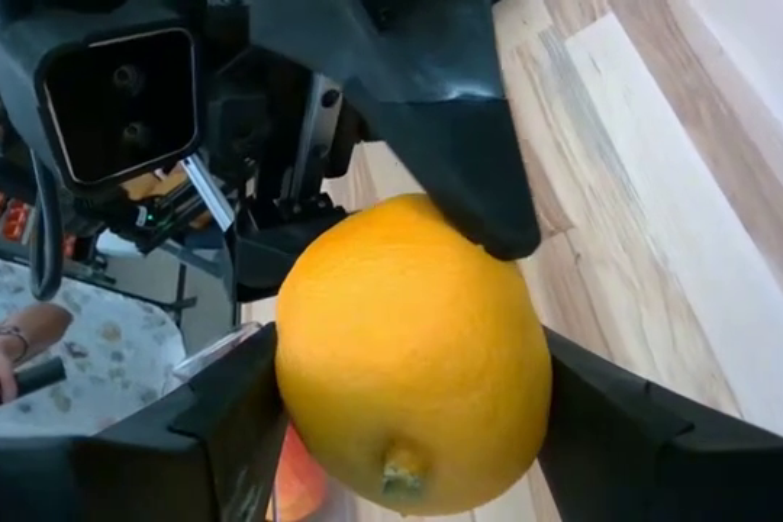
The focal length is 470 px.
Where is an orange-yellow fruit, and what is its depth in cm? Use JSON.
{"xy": [413, 360], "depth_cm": 6.7}
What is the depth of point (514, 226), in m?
0.08
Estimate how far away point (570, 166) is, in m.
0.38
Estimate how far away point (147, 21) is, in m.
0.12
